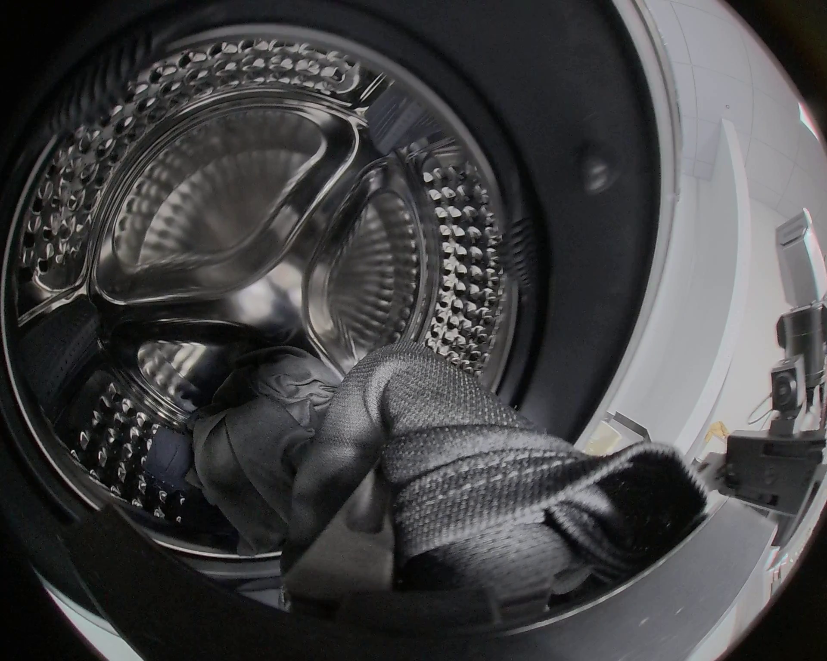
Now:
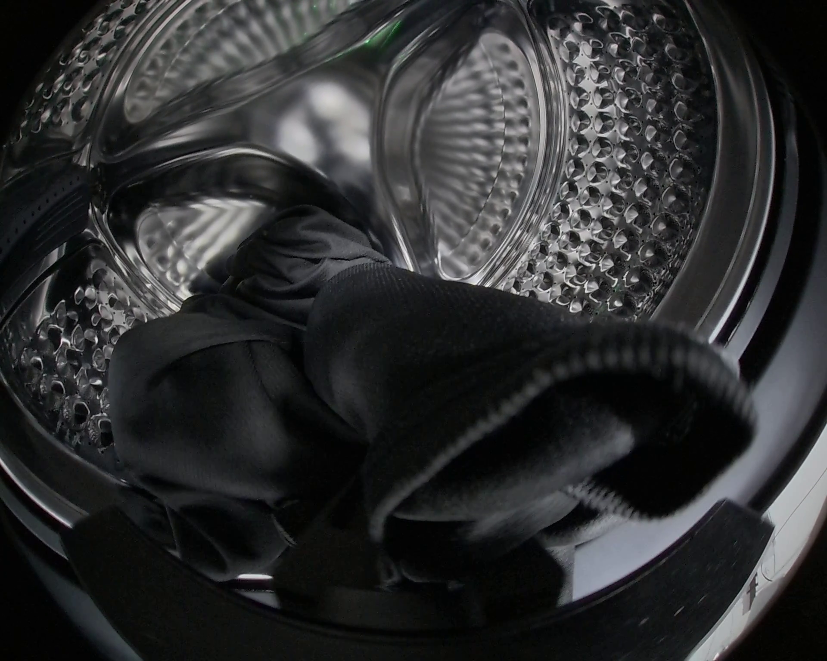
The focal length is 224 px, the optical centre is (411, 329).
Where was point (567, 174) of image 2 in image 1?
[439, 289]
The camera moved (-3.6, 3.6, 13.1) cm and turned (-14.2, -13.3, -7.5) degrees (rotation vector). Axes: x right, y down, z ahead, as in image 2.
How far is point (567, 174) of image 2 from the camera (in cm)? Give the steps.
Same point in image 1: (439, 289)
Lens distortion: too large to triangulate
Depth ≈ 19.0 cm
